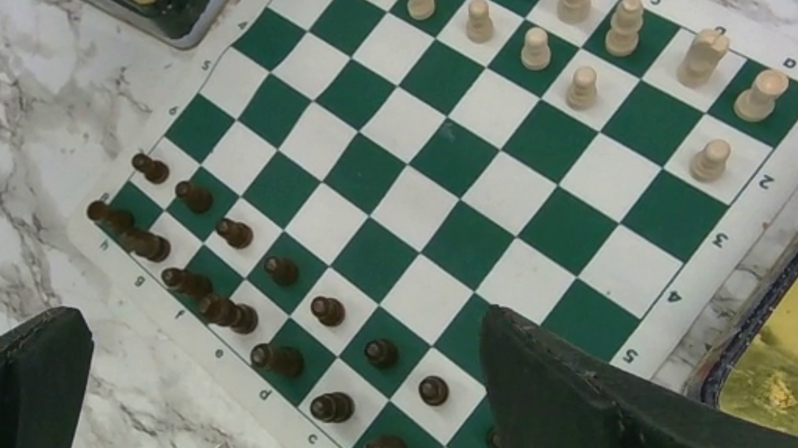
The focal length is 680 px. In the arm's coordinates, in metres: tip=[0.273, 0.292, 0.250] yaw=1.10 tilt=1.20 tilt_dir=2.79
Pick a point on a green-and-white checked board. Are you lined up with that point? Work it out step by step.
Green-and-white checked board: at (450, 195)
Where the gripper would land if it went straight down: (420, 397)
Error right in the picture ≈ 0.024 m
Error up in the picture ≈ 0.110 m
Picture right, in the arm's axes = (cos(yaw), sin(yaw)) = (cos(1.10), sin(1.10)) = (0.454, 0.891)
Picture up, in the arm's axes = (-sin(yaw), cos(yaw)) = (-0.891, 0.454)
Move = error right · picture right + error up · picture up = 0.024 · (0.454, 0.891) + 0.110 · (-0.891, 0.454) = (-0.087, 0.071) m
Goal = tip + move = (0.273, 0.292) + (-0.087, 0.071) = (0.186, 0.363) m
Length of the move = √((-0.087)² + 0.071²) = 0.112 m
Lined up (within 0.02 m)? 0.112 ≥ 0.02, so no
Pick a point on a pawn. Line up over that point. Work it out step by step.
Pawn: at (537, 39)
Where the gripper would land if it went straight down: (420, 397)
Error right in the picture ≈ 0.077 m
Error up in the picture ≈ 0.183 m
Picture right, in the arm's axes = (cos(yaw), sin(yaw)) = (cos(1.10), sin(1.10)) = (0.454, 0.891)
Picture up, in the arm's axes = (-sin(yaw), cos(yaw)) = (-0.891, 0.454)
Move = error right · picture right + error up · picture up = 0.077 · (0.454, 0.891) + 0.183 · (-0.891, 0.454) = (-0.128, 0.152) m
Goal = tip + move = (0.273, 0.292) + (-0.128, 0.152) = (0.145, 0.444) m
Length of the move = √((-0.128)² + 0.152²) = 0.199 m
Lined up before the move (within 0.02 m)? 0.199 ≥ 0.02, so no
